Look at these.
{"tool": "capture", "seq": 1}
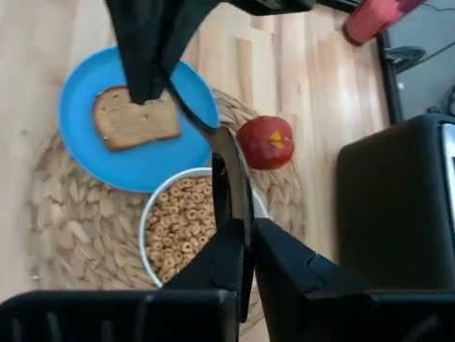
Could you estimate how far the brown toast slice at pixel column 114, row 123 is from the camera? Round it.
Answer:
about 0.38 m
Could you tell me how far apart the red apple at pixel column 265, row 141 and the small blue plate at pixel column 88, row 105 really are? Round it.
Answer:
about 0.22 m
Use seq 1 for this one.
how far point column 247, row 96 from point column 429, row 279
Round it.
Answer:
about 0.35 m
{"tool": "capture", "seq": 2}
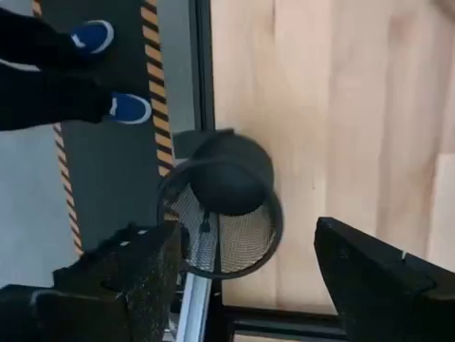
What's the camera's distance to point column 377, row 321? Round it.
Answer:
about 0.07 m
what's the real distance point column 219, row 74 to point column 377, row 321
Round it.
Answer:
about 0.25 m
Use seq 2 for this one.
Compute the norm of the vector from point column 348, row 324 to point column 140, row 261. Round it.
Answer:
about 0.06 m
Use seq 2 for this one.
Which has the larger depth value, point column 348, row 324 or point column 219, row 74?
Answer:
point column 219, row 74
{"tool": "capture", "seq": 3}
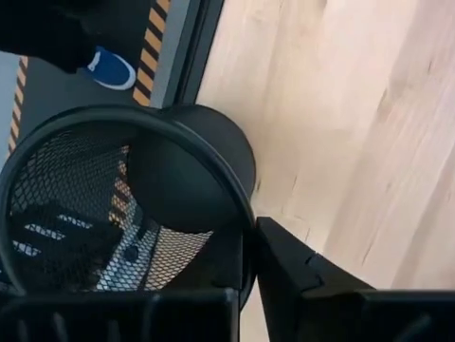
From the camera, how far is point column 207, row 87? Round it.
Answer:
about 0.18 m
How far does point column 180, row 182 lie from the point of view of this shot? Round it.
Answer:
about 0.17 m
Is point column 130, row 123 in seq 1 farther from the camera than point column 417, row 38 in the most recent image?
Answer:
yep
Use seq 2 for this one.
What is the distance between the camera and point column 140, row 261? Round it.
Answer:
about 0.07 m
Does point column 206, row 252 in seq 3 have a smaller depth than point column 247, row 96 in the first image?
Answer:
yep
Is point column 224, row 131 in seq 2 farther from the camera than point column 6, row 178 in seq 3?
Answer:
yep
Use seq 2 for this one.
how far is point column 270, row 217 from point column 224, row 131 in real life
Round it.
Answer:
about 0.09 m
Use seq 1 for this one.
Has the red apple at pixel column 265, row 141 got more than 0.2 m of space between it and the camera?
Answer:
yep
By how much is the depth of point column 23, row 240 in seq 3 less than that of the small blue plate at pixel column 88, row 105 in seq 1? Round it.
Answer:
0.26 m
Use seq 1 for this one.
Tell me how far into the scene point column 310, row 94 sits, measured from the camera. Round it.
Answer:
about 0.55 m
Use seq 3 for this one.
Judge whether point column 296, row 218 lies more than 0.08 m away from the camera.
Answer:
yep
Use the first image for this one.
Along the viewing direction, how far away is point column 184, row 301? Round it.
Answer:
about 0.03 m
